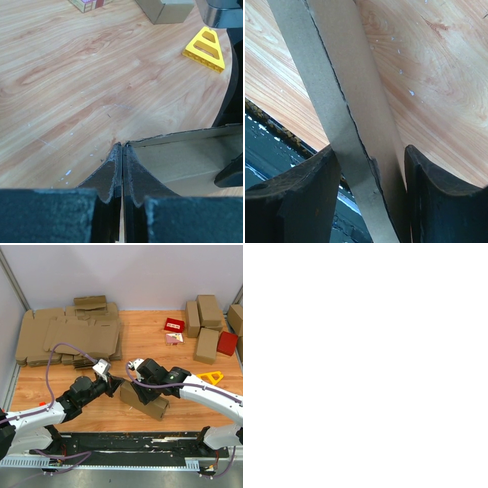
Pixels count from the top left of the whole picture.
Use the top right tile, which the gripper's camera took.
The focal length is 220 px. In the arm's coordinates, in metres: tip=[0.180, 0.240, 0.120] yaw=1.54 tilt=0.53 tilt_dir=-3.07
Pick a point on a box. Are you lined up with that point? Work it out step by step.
Box: pixel (341, 86)
Going straight down, the gripper lands at: (372, 146)
Gap right in the image ≈ -0.010 m
Gap up in the image ≈ 0.049 m
Image right, in the arm's axes = (cos(yaw), sin(yaw)) = (cos(1.54), sin(1.54)) = (0.031, 1.000)
Image up, in the arm's axes = (-sin(yaw), cos(yaw)) = (-1.000, 0.031)
Move = gap right × image right + gap up × image up = -0.010 × (0.031, 1.000) + 0.049 × (-1.000, 0.031) = (-0.049, -0.008) m
New position = tip + move = (0.180, 0.240) + (-0.049, -0.008) = (0.131, 0.232) m
Distance to move = √((-0.049)² + (-0.008)²) = 0.050 m
Lined up (within 0.02 m)? 0.050 ≥ 0.02, so no
